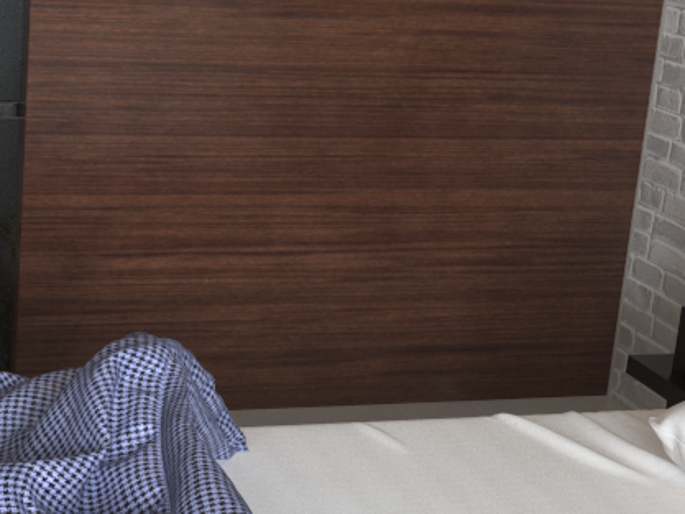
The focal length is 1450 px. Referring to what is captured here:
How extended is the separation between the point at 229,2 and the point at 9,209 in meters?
0.68

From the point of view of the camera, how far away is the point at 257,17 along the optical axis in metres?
3.18

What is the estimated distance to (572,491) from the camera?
2159 mm

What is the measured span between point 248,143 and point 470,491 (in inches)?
52.9

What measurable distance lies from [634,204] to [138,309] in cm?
126

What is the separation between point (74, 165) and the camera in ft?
10.3

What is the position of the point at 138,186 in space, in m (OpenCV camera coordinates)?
(-0.45, -0.16, 3.20)

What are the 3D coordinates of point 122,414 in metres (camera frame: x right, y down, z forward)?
(-0.27, 0.19, 1.77)

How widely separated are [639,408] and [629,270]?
337 millimetres

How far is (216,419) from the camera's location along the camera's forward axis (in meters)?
2.12

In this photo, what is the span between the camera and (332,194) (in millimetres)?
3374

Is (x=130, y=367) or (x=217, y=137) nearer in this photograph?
(x=130, y=367)

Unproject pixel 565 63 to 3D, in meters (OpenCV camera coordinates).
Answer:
(0.52, -0.46, 3.49)

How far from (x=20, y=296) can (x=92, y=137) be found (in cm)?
39

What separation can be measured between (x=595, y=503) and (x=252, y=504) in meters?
0.50

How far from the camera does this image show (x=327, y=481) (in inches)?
82.5

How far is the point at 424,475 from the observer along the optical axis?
2.16 meters

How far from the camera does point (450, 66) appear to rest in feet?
11.1

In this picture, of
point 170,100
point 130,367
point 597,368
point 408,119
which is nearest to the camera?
point 130,367

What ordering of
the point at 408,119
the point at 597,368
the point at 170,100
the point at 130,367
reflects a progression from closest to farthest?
the point at 130,367, the point at 170,100, the point at 408,119, the point at 597,368

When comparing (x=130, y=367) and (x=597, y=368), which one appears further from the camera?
(x=597, y=368)

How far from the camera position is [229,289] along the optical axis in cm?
335
